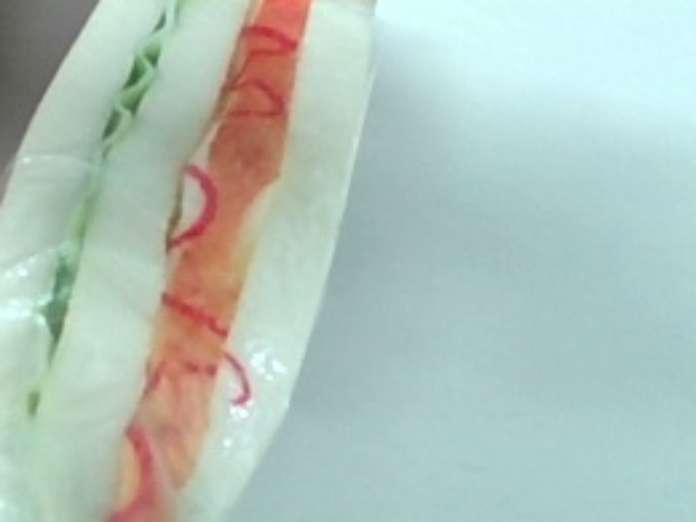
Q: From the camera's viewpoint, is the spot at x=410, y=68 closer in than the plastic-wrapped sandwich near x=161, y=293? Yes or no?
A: No.
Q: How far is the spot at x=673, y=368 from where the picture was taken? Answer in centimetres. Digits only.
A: 32.1
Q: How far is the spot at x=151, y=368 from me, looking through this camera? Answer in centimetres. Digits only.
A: 14.0
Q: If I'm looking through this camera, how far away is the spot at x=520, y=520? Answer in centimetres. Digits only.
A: 33.7
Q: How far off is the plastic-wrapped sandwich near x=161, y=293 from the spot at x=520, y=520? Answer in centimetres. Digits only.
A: 22.0
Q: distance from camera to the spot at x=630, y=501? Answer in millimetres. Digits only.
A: 336
